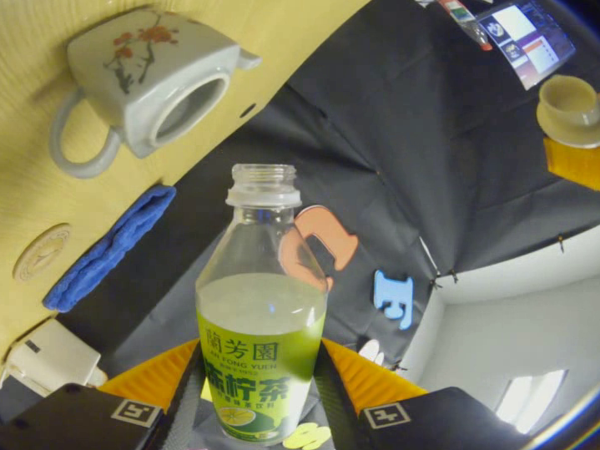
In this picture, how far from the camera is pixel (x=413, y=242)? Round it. 130 cm, roughly.
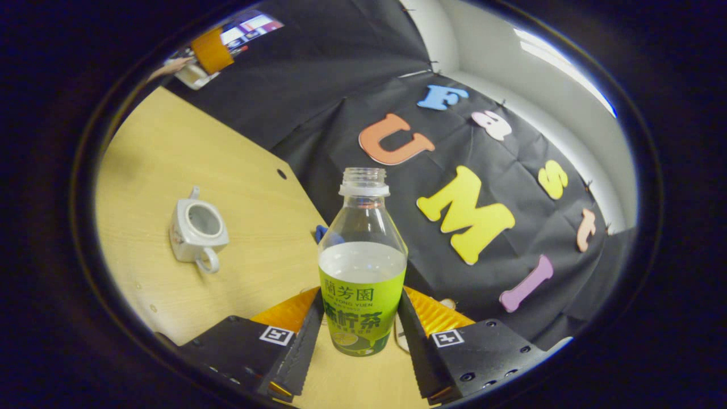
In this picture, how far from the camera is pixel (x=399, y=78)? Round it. 97 cm, roughly.
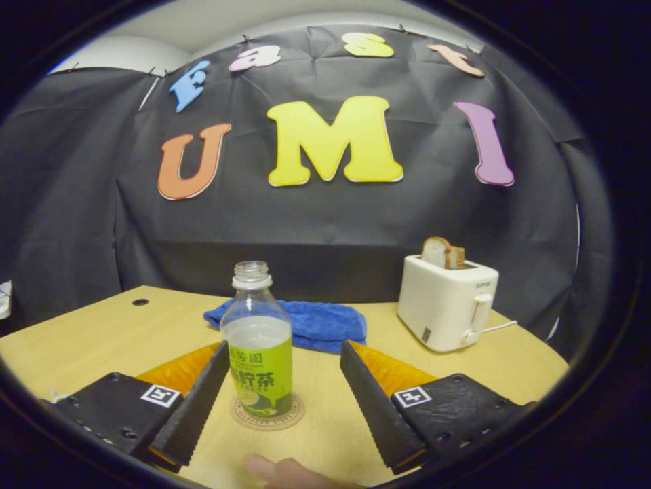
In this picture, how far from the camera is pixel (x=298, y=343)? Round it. 34 cm, roughly.
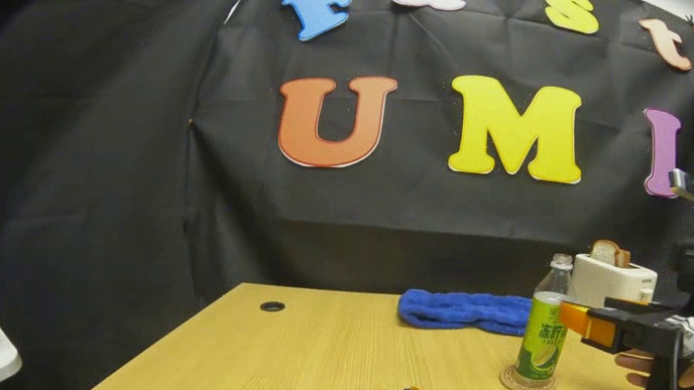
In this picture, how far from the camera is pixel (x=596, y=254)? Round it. 54 cm, roughly.
